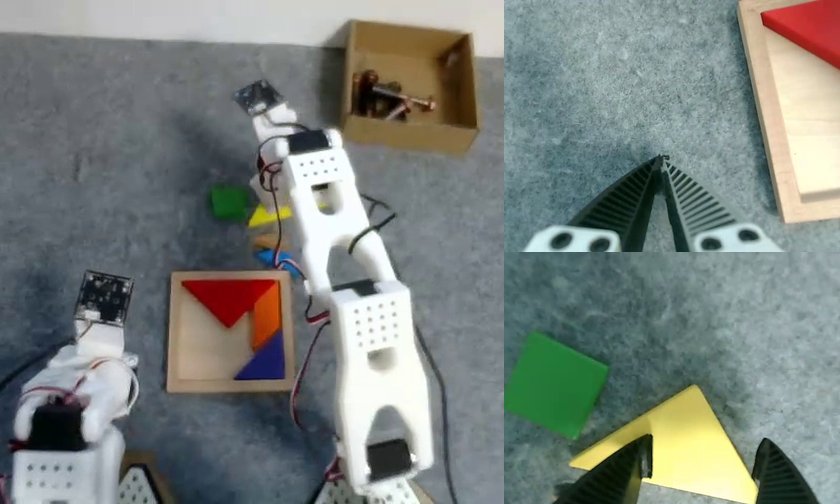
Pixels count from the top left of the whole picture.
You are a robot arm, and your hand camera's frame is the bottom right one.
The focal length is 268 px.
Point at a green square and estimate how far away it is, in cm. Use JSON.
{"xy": [554, 393], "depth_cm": 11.5}
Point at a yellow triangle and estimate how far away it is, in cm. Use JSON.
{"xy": [675, 446], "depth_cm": 12.3}
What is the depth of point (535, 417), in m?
0.116
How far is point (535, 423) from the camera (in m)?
0.126
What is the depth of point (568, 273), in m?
0.118
